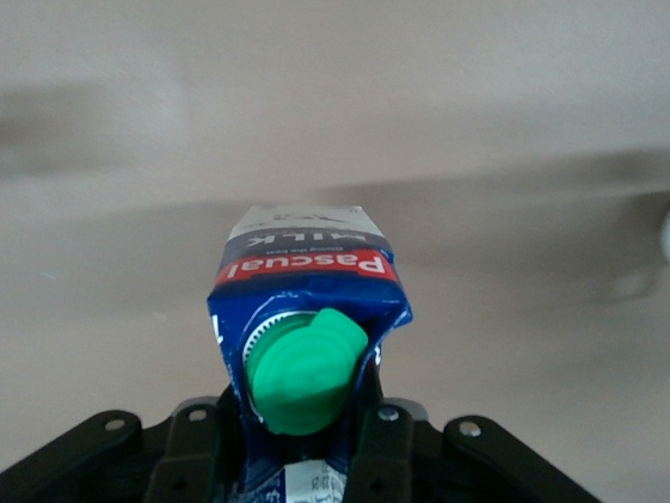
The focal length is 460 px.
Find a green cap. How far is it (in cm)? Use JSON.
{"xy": [301, 362], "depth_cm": 12.1}
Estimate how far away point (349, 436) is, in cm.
12.8
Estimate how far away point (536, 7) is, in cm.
39.6
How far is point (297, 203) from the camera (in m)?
0.423
